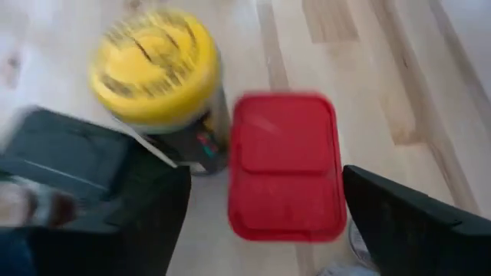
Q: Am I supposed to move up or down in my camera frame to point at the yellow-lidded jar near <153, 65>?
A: Up.
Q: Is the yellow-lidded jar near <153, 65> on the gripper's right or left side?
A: Left.
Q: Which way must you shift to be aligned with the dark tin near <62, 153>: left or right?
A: Left.
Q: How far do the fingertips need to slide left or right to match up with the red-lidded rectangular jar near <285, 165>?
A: 0.6 cm to the right.
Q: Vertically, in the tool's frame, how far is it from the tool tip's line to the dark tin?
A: 1.2 cm up.
